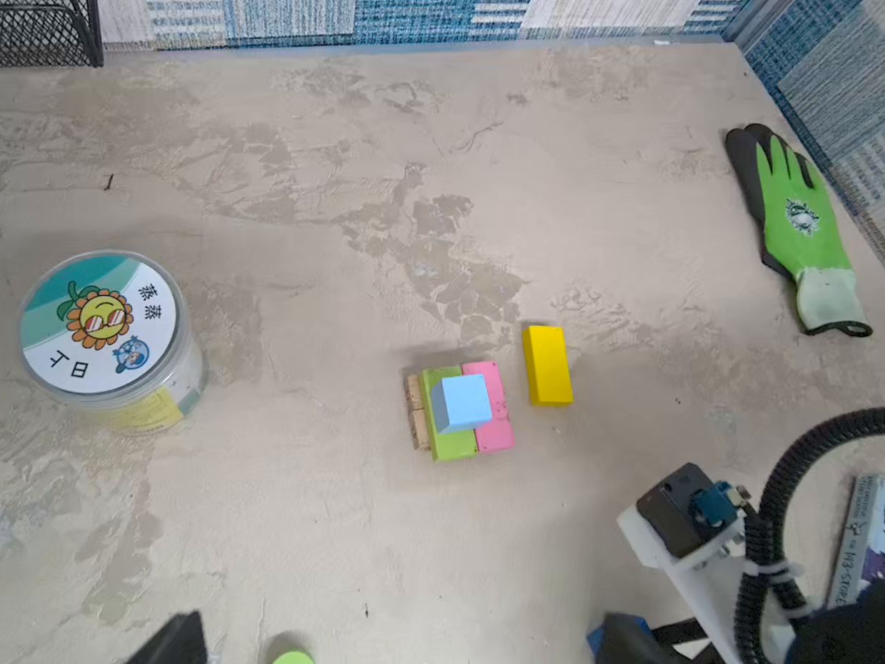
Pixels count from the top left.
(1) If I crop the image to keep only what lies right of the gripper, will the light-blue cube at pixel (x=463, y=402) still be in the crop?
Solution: Yes
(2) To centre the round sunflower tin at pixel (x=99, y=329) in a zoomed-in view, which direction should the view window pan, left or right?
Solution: Left
